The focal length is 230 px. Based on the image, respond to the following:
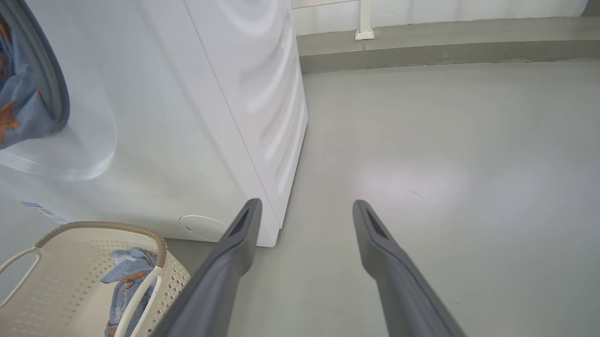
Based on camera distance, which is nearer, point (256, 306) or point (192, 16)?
point (192, 16)

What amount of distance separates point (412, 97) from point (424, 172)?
12.25 inches

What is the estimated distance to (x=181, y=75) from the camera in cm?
19.1

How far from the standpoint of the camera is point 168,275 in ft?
1.053

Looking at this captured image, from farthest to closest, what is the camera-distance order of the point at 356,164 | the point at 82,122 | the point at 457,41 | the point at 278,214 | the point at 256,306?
the point at 457,41 > the point at 356,164 > the point at 278,214 > the point at 256,306 > the point at 82,122

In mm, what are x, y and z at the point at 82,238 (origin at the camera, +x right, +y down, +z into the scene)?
(-407, 135, 408)

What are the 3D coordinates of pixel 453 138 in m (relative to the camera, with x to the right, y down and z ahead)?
(0.383, -0.069, 0.561)

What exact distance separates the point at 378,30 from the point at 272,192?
0.884 m

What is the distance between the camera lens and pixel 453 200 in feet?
1.471

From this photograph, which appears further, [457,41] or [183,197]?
[457,41]

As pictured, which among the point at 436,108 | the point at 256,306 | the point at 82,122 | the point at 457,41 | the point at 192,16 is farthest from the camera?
the point at 457,41

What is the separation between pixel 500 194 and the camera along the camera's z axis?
1.433 ft

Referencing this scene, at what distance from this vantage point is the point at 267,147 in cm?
38.3

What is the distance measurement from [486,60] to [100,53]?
104.0 centimetres

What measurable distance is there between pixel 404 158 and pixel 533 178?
0.824 ft

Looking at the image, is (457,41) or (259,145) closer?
(259,145)

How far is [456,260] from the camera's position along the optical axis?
1.219 ft

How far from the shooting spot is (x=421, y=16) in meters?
0.896

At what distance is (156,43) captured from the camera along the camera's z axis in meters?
0.167

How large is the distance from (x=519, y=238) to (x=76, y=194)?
0.772 metres

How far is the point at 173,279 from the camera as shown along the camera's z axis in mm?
338

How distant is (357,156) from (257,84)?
333 millimetres

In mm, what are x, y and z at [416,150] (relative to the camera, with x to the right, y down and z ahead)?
(284, -37, 554)
